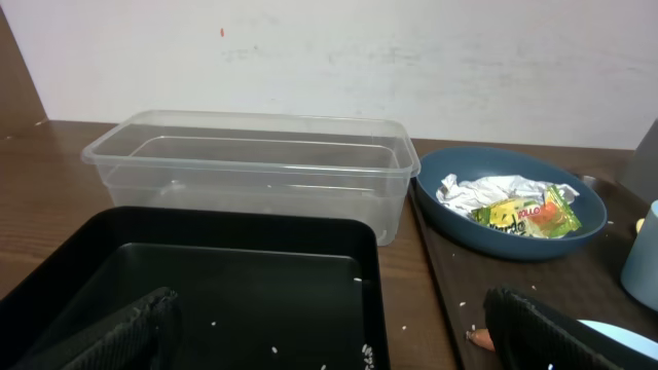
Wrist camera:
How far are you from the cup at x=641, y=267? Measure from the fingertips.

33.9 centimetres.

Are my fingertips within 100 centimetres of the dark-blue bowl at x=474, y=162? Reply YES or NO.

YES.

